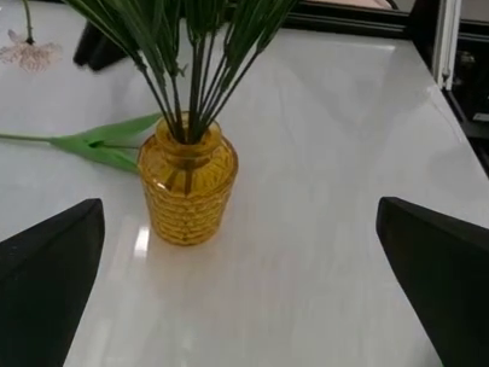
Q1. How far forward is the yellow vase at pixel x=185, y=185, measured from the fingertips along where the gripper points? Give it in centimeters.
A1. In the gripper's forward direction, the gap from the tips to the yellow vase at pixel x=185, y=185 measures 15.6 cm.

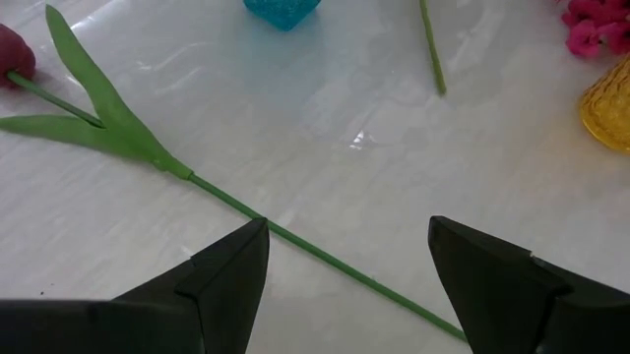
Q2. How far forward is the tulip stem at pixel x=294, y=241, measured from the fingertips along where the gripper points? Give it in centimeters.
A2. In the gripper's forward direction, the gap from the tips to the tulip stem at pixel x=294, y=241 measures 5.1 cm.

